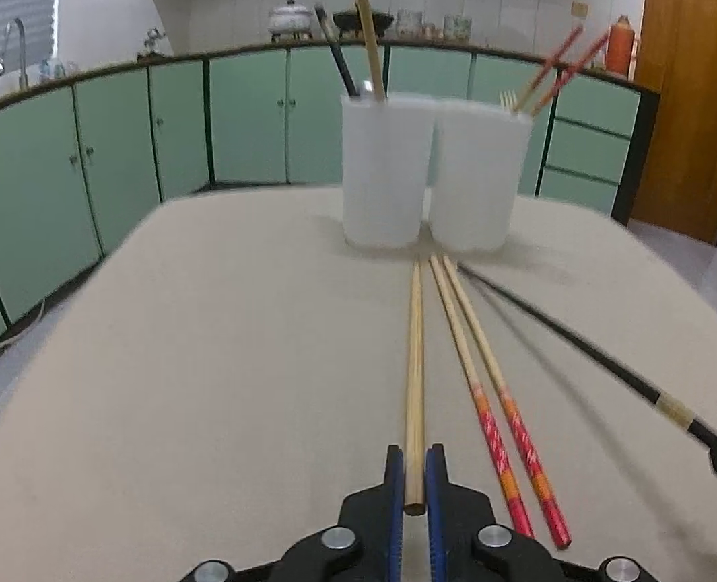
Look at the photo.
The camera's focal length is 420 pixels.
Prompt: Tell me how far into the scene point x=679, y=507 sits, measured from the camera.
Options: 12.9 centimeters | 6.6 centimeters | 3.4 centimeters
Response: 12.9 centimeters

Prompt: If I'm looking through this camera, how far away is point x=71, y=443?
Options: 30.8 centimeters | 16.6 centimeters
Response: 16.6 centimeters

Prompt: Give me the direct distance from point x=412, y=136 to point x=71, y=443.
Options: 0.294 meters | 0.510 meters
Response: 0.294 meters

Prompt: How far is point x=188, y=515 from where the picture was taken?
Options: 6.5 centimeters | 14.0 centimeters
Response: 14.0 centimeters

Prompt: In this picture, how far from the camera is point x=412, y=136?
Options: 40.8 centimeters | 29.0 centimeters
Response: 29.0 centimeters

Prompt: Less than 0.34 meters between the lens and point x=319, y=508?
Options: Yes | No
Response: Yes

